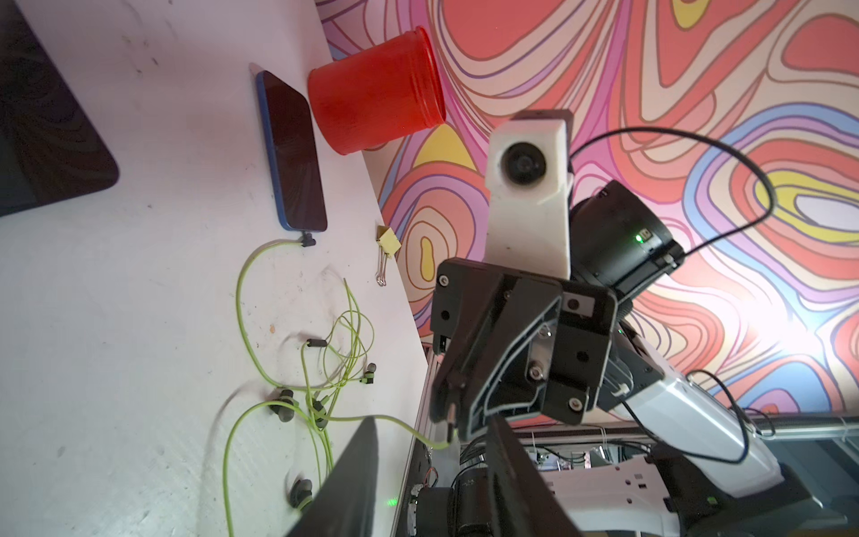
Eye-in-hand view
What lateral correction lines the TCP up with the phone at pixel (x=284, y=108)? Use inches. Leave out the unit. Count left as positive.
+5.9
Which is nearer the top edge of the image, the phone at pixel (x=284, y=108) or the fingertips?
the phone at pixel (x=284, y=108)
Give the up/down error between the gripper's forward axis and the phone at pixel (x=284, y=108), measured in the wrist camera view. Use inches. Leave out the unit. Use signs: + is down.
-3.2
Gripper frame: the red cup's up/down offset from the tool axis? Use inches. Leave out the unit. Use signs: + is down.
-3.6
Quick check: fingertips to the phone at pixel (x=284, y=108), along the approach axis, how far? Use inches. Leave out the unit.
11.1
